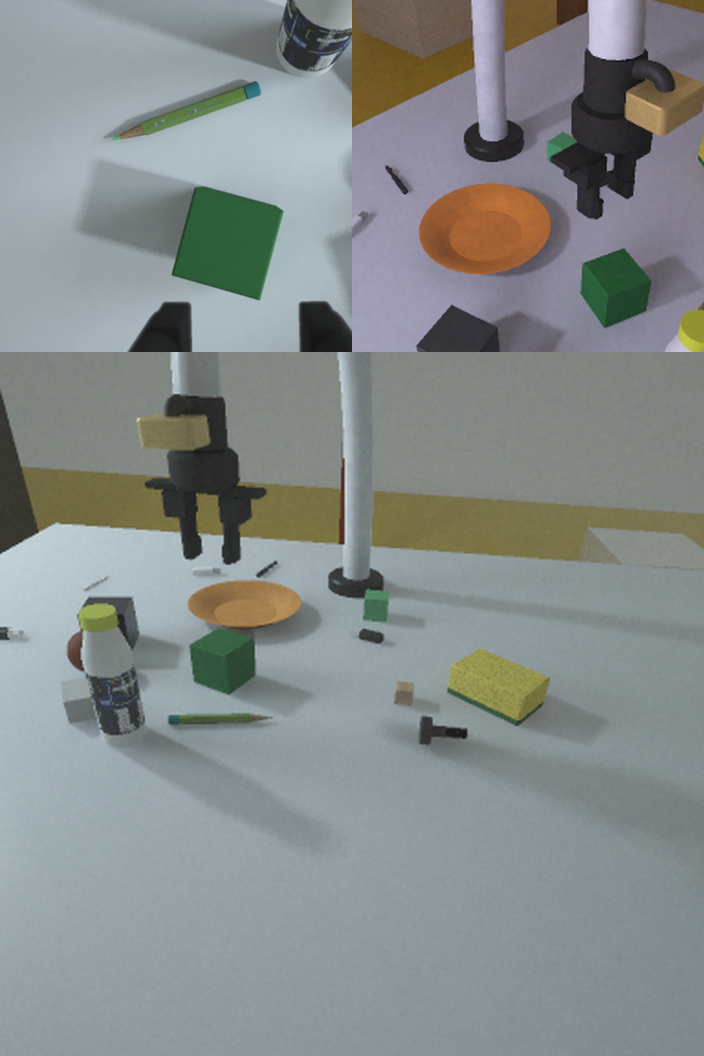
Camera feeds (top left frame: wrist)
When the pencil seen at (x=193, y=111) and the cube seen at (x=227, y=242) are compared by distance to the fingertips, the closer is the cube.
